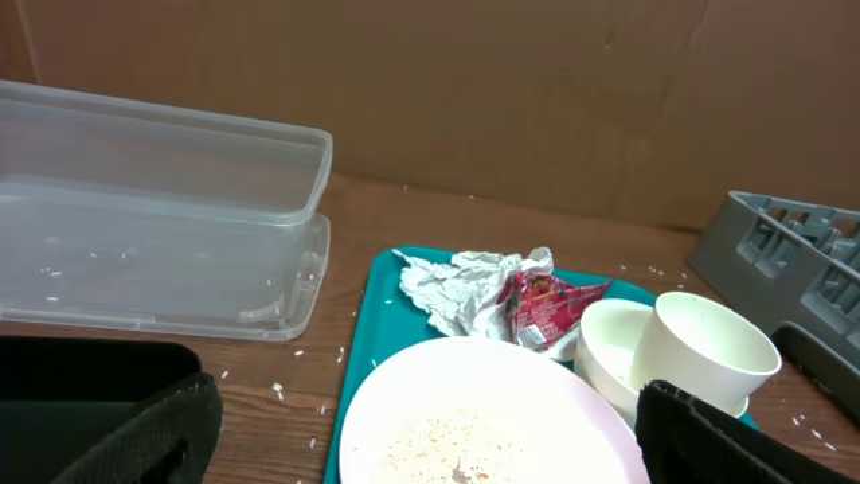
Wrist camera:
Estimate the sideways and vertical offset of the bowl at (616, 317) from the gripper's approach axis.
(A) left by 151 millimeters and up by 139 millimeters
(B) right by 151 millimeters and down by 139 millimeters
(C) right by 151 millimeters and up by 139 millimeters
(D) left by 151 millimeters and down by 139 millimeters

(B)

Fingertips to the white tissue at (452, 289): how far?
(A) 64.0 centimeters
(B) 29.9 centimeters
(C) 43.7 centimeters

(B)

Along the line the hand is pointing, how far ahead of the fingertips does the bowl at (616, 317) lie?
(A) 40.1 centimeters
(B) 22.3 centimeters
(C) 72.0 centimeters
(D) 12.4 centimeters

(B)

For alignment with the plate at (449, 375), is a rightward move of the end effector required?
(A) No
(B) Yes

(B)

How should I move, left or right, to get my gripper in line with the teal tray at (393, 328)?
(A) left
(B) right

(A)

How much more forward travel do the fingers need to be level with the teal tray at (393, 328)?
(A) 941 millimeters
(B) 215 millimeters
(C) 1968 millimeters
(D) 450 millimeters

(B)

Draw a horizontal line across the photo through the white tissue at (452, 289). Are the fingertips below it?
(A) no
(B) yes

(B)

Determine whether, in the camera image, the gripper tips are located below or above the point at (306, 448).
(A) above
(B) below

(A)

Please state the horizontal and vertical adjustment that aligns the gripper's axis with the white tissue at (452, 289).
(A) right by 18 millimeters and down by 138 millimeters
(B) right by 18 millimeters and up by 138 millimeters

(A)

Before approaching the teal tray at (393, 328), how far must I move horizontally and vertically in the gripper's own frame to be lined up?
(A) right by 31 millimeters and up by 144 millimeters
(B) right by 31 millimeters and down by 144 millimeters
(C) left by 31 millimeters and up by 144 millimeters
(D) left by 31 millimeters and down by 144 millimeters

(D)

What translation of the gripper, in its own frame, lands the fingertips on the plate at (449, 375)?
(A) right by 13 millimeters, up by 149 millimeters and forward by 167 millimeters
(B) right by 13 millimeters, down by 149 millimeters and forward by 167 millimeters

(B)

